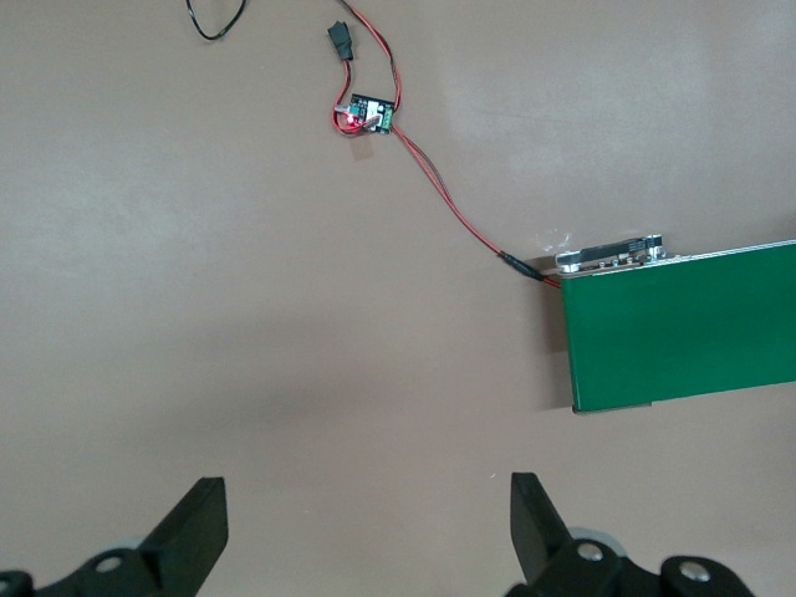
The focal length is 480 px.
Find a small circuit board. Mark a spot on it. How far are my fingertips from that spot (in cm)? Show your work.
Where the fingertips would meet: at (371, 486), depth ≈ 16.4 cm
Small circuit board: at (366, 108), depth ≈ 53.0 cm
Ahead = object depth - fingertip depth = 53.0 - 16.4 = 36.6 cm
Right of the fingertips ≈ -2.9 cm
Down from the fingertips ≈ -27.7 cm
Total distance = √(ahead² + right² + down²) = √(36.6² + (-2.9)² + (-27.7)²) = 46.0 cm
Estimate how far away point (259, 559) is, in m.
0.649
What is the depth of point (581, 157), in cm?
54.2
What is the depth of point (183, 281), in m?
0.584
